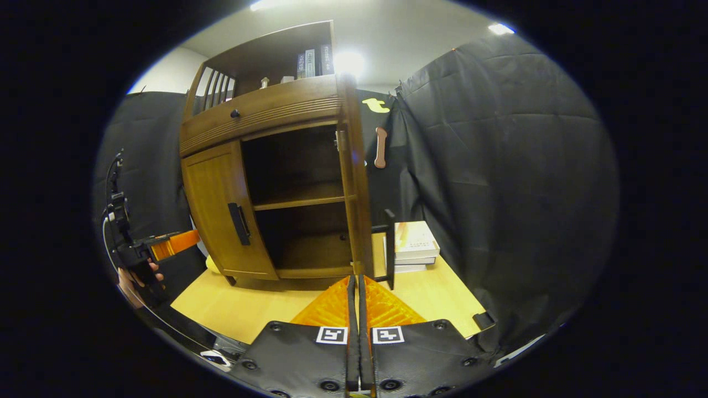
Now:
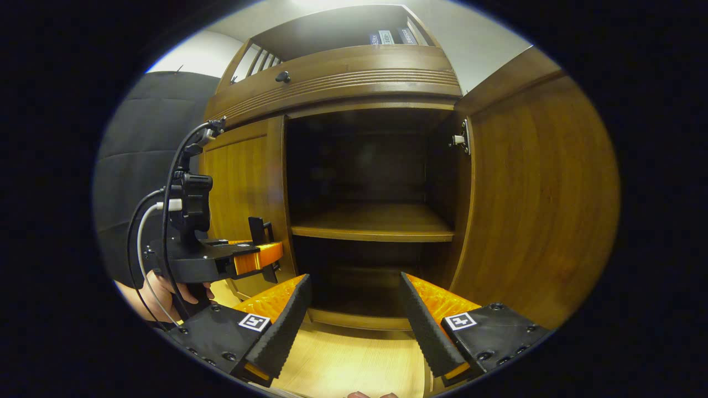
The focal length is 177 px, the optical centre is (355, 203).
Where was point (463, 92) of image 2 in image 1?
[344, 109]
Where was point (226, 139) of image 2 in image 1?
[202, 157]
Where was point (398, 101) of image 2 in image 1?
[303, 124]
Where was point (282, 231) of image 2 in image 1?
[248, 209]
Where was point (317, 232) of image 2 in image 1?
[267, 206]
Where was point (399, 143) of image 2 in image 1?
[324, 139]
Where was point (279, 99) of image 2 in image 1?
[234, 129]
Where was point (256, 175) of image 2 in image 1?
[227, 178]
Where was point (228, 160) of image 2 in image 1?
[206, 171]
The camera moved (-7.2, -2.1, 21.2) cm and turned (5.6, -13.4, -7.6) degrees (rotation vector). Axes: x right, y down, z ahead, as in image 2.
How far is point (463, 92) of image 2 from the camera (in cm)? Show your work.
Same point in image 1: (344, 109)
Lens distortion: too large to triangulate
Depth ≈ 18.7 cm
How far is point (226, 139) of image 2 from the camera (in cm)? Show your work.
Same point in image 1: (202, 157)
Lens distortion: too large to triangulate
Depth ≈ 27.3 cm
